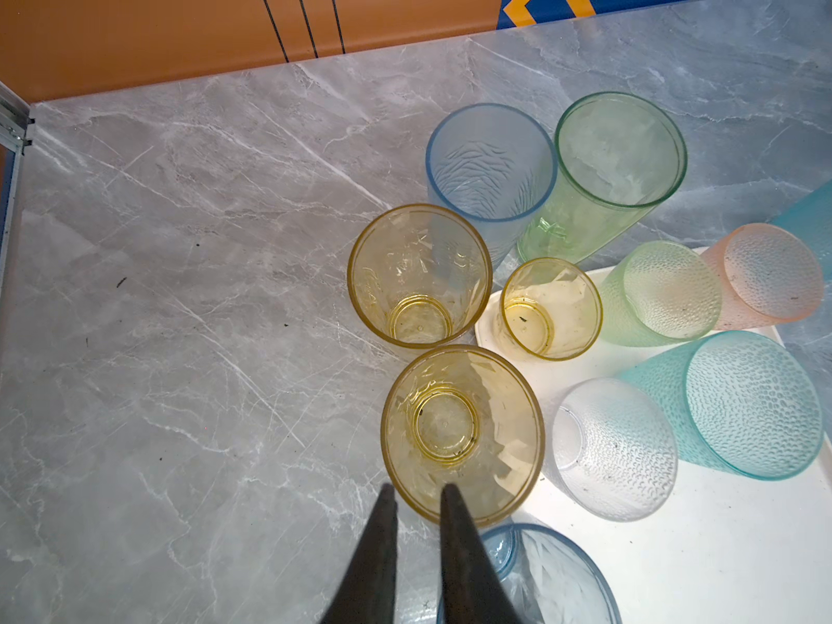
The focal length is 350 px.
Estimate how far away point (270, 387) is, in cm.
32.1
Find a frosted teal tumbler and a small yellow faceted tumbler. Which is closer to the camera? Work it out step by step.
Frosted teal tumbler: pixel (732, 391), depth ≈ 20.4 cm
Small yellow faceted tumbler: pixel (552, 304), depth ≈ 31.6 cm
Compare the depths: 20.4 < 31.6
Closer: frosted teal tumbler
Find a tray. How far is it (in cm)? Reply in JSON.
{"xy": [750, 551], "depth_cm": 28.2}
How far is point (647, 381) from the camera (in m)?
0.24
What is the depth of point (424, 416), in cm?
30.9
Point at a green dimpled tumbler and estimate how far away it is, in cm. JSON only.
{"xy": [618, 139], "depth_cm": 25.0}
